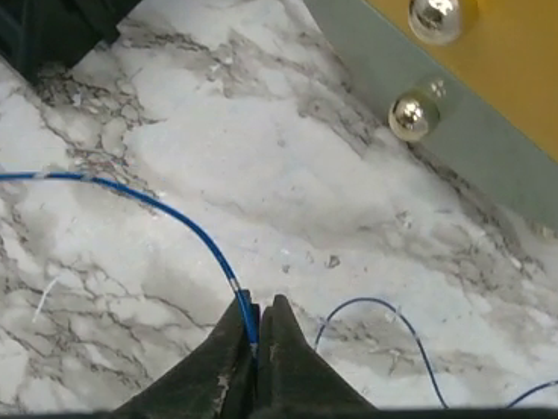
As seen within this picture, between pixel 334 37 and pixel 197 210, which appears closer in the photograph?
pixel 334 37

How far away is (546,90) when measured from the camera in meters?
0.20

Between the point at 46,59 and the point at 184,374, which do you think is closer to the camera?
the point at 184,374

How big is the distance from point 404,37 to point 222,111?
13.6cm

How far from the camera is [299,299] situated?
313mm

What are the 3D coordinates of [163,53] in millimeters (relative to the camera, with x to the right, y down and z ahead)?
(-71, -95, 370)

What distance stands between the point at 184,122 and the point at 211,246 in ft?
0.26

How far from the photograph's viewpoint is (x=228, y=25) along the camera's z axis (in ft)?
1.22

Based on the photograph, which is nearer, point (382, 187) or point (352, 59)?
point (352, 59)

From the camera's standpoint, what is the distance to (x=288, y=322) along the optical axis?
123 millimetres

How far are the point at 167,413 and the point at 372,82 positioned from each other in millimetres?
254

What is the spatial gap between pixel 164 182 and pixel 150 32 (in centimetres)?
10.2

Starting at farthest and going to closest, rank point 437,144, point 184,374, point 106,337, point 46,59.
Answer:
point 46,59 > point 106,337 > point 437,144 > point 184,374

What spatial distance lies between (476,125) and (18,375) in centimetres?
26.4

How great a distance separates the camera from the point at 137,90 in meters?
0.36

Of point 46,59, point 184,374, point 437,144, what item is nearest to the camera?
point 184,374

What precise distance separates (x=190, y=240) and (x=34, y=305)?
94 millimetres

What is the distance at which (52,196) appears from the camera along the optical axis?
348mm

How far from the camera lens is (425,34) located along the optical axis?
20.2cm

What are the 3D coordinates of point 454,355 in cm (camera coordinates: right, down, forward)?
(8.8, 7.4, 29.6)

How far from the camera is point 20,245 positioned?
0.34 m

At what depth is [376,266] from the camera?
1.031 feet

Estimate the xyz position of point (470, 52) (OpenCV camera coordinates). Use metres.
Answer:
(0.070, -0.057, 0.217)
